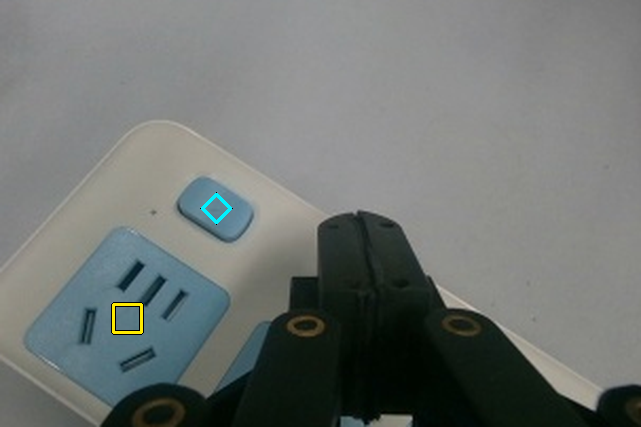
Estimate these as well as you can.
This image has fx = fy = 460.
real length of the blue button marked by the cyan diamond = 0.8 in
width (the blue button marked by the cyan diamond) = 0.5 in
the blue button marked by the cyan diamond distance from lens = 4.7 in
